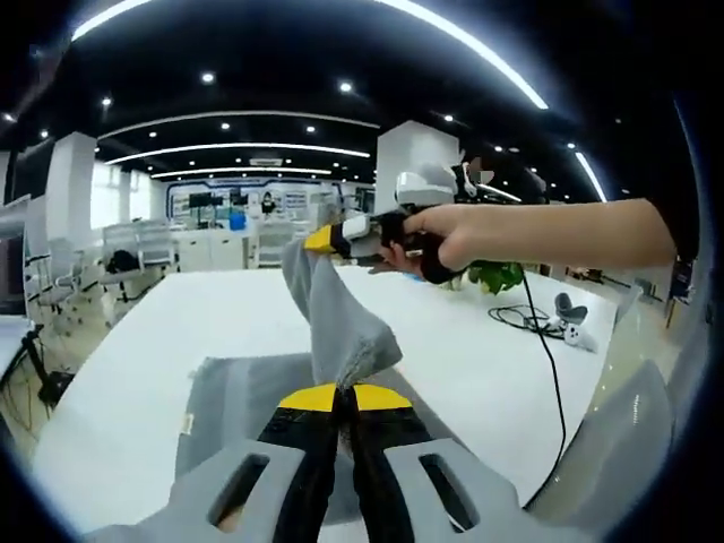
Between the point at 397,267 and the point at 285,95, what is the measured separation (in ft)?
12.392

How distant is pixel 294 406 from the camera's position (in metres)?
0.087

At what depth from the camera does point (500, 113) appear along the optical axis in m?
2.470

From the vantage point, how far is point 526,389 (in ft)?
1.119

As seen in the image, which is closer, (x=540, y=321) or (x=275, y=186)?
(x=540, y=321)

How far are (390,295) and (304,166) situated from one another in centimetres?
569.6

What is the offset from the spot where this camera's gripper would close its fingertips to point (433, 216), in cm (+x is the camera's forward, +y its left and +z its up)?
(9.6, -7.9, 10.7)

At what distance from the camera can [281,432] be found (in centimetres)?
6.8

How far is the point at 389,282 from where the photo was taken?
1.023 meters

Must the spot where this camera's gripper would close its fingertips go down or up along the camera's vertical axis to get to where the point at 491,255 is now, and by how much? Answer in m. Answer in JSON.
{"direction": "up", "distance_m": 0.068}

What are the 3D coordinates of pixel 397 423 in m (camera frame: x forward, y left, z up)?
(0.076, -0.016, -0.055)

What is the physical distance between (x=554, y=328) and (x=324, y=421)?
0.827 metres

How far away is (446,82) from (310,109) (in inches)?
84.51

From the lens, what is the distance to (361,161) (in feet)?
17.742

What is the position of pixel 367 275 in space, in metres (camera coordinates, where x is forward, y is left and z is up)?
(1.114, -0.058, -0.003)

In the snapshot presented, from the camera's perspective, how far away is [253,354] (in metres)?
0.439

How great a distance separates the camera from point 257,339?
0.494m

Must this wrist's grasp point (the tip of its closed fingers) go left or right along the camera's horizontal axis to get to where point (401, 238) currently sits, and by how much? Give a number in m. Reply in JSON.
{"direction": "right", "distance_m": 0.051}

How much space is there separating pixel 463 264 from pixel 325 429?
185 millimetres

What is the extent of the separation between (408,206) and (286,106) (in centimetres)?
398.6

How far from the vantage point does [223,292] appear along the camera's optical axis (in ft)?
2.473

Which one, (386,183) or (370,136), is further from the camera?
(370,136)

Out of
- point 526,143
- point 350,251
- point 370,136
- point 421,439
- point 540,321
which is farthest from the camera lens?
point 370,136

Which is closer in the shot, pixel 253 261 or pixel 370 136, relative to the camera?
pixel 253 261

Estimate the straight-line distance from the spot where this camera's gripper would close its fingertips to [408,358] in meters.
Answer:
0.389

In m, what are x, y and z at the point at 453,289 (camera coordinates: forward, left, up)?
(0.960, -0.418, -0.060)

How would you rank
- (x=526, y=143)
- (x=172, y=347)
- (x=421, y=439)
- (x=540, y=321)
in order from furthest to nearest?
(x=526, y=143)
(x=540, y=321)
(x=172, y=347)
(x=421, y=439)
